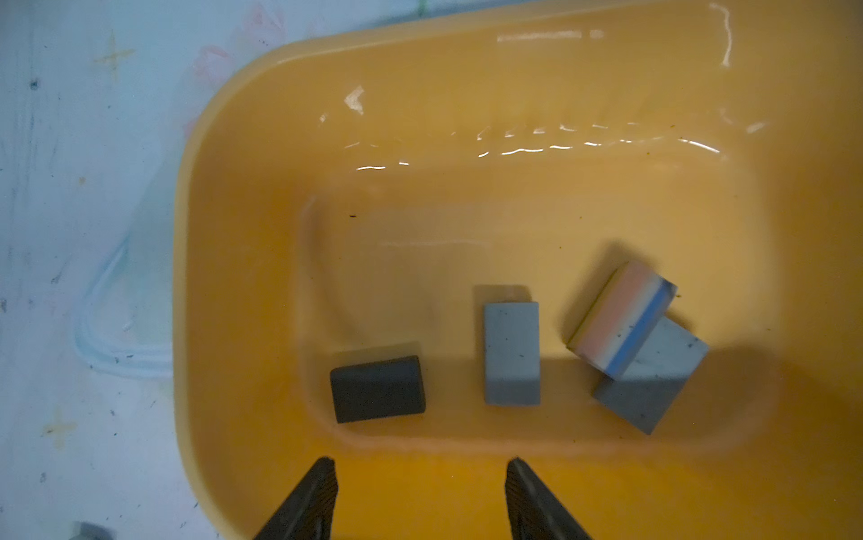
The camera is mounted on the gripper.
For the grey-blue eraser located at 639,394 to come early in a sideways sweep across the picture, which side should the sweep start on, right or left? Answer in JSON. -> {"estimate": "right"}
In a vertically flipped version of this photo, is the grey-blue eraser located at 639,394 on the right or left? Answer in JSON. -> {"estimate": "right"}
